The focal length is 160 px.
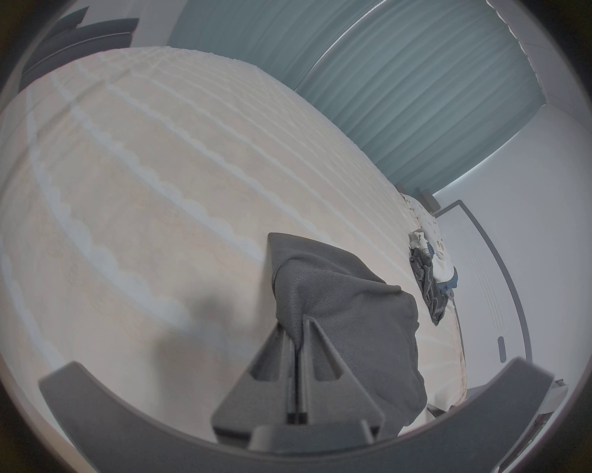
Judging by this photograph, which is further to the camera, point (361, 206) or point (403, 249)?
point (403, 249)

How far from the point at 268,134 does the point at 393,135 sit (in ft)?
4.806

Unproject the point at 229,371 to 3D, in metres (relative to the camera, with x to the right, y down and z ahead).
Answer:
(-0.043, 0.089, 0.081)

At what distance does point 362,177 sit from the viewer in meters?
0.546

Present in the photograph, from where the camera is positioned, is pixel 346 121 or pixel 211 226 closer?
pixel 211 226

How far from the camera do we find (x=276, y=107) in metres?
0.396

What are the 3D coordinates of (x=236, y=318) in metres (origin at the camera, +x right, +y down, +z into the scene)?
(-0.042, 0.059, 0.104)

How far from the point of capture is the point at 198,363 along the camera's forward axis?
7.3 cm

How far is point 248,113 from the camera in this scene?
26.7cm

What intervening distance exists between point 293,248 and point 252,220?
5.0cm

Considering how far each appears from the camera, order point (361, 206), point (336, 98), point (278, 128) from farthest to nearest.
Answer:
point (336, 98) → point (361, 206) → point (278, 128)

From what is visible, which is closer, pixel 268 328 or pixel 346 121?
pixel 268 328

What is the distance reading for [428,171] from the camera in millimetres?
1268

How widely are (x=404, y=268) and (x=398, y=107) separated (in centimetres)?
142.6

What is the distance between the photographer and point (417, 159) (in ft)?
4.016

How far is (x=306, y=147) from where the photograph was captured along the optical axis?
341 mm

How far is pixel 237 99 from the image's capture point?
27.8 centimetres

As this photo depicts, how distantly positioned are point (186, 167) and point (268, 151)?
0.462 ft

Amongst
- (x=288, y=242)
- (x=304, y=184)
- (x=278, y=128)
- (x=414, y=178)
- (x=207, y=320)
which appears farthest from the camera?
(x=414, y=178)

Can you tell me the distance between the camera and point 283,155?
257 mm

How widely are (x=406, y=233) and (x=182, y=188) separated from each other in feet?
2.460

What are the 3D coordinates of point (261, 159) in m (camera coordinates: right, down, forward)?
(-0.049, -0.112, 0.215)

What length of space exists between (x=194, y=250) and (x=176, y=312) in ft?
0.151
